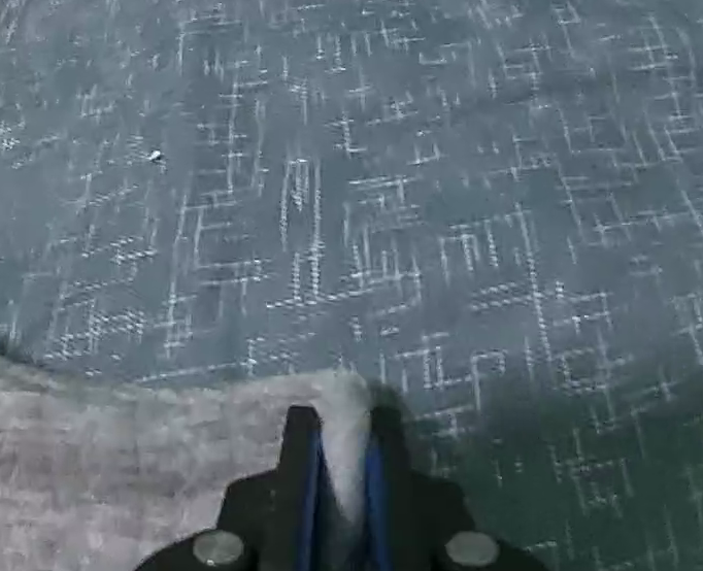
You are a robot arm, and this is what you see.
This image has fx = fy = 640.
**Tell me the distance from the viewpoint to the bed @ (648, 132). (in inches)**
~6.3 inches

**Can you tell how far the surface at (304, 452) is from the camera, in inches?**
~3.7 inches

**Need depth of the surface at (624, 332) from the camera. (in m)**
~0.133 meters

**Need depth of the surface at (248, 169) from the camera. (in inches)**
~6.7 inches

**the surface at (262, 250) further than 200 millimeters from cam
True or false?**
False

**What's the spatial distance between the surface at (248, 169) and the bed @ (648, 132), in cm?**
~11.2 centimeters

